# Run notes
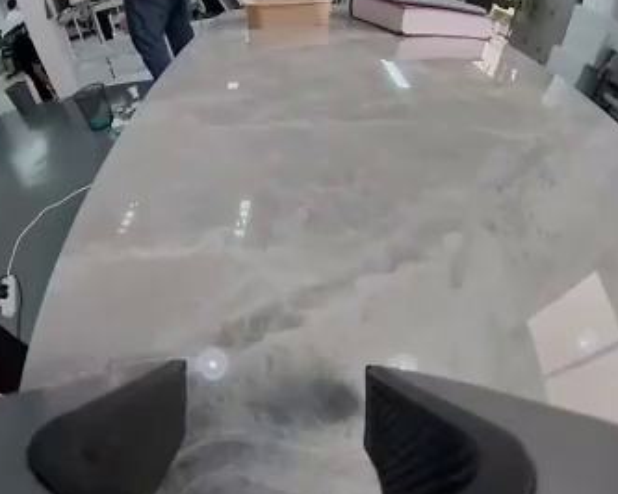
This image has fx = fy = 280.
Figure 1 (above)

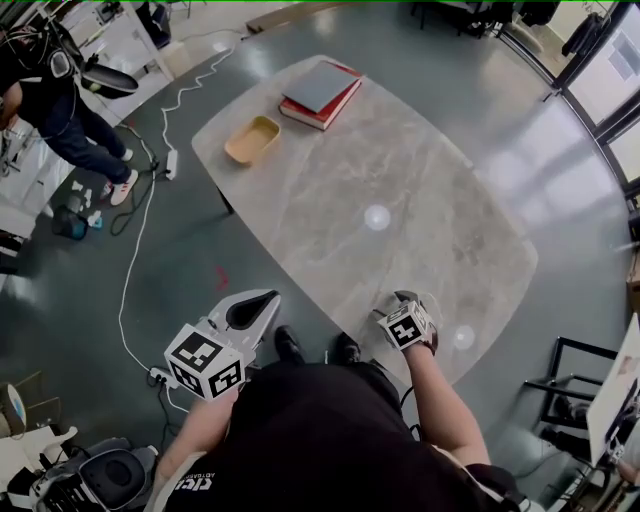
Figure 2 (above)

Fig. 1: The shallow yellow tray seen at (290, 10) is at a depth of 396 mm.
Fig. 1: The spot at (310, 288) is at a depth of 136 mm.
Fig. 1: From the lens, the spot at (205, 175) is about 179 mm away.
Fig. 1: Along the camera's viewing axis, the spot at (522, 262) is 149 mm out.
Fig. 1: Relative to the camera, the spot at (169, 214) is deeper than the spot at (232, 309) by 31 mm.
